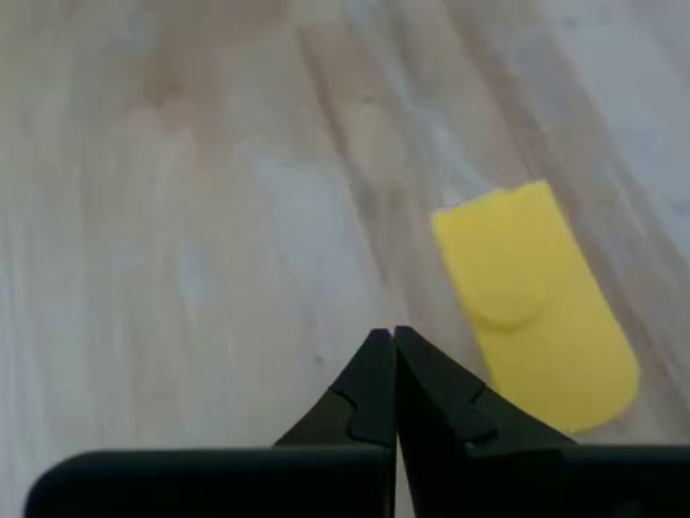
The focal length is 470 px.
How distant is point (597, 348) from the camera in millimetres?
109

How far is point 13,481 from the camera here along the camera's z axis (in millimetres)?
142

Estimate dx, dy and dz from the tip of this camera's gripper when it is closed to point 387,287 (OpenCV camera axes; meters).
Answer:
(0.002, -0.013, 0.020)

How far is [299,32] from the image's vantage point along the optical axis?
169mm

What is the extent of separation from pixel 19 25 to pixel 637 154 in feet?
0.877

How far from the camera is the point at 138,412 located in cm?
13.9

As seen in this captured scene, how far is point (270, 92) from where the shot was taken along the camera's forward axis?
164 millimetres

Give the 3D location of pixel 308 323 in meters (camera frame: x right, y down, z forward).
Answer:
(-0.010, 0.018, 0.133)

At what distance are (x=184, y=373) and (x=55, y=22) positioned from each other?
7.23 inches

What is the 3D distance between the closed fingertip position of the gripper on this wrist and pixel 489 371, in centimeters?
2.8

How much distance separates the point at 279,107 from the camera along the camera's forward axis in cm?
16.1

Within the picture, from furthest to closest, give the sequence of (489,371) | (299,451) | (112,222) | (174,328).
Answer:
(112,222)
(174,328)
(489,371)
(299,451)

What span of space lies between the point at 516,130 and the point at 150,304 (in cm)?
12.5

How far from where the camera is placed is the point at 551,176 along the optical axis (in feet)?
0.418

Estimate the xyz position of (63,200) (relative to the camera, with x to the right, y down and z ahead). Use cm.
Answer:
(-10.7, -2.2, 17.5)

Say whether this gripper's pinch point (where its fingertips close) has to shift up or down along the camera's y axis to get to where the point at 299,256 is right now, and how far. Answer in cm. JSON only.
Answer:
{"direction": "up", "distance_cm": 2.1}

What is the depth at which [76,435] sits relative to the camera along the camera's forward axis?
0.465ft

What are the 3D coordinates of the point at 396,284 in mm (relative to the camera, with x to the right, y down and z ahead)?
(14, 7, 129)

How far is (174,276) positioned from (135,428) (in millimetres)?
47

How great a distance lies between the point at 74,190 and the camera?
17.5cm

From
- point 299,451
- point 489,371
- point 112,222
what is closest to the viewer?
point 299,451

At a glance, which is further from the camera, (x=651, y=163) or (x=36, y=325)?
(x=36, y=325)

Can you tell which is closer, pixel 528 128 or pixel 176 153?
pixel 528 128

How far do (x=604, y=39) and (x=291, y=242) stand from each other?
0.110m

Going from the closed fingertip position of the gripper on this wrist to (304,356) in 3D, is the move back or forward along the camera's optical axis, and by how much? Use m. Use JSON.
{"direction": "forward", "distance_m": 0.021}

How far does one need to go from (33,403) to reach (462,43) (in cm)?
18.1

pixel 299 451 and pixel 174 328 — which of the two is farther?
pixel 174 328
